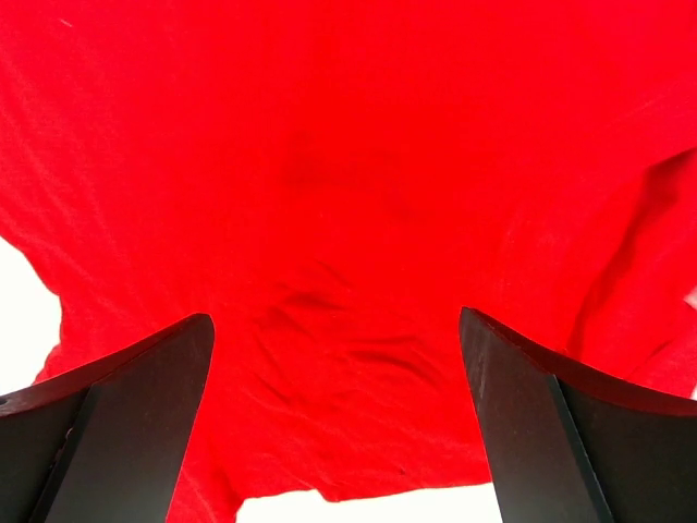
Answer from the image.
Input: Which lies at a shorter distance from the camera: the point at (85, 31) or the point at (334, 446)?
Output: the point at (85, 31)
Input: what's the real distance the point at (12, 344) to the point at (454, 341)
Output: 28.8 cm
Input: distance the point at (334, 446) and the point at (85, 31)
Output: 24.0 cm
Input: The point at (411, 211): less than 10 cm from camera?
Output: no
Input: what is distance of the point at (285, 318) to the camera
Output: 21.8 cm
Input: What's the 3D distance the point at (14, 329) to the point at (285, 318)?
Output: 19.6 cm
